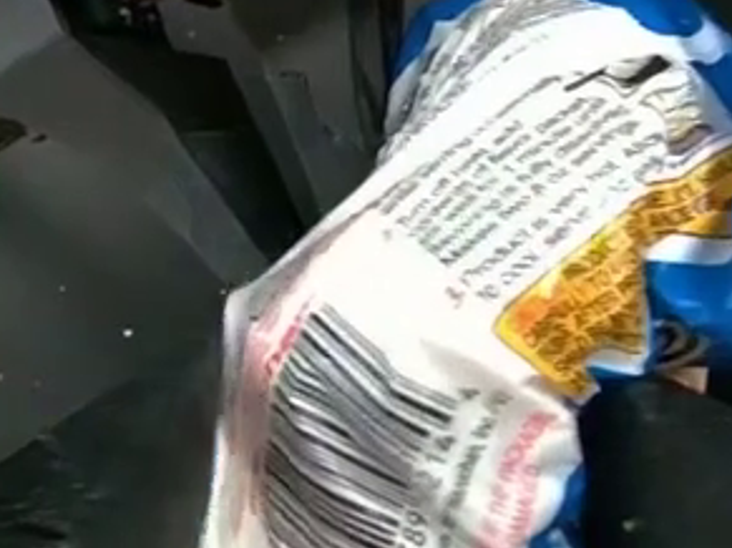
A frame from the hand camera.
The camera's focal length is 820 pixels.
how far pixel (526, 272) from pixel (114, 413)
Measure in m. 0.046m
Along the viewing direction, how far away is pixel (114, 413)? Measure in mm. 80mm
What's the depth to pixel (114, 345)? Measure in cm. 22.4cm
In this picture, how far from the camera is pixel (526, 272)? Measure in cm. 9.2cm
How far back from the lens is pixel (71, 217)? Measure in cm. 26.5cm
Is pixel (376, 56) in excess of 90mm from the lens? yes
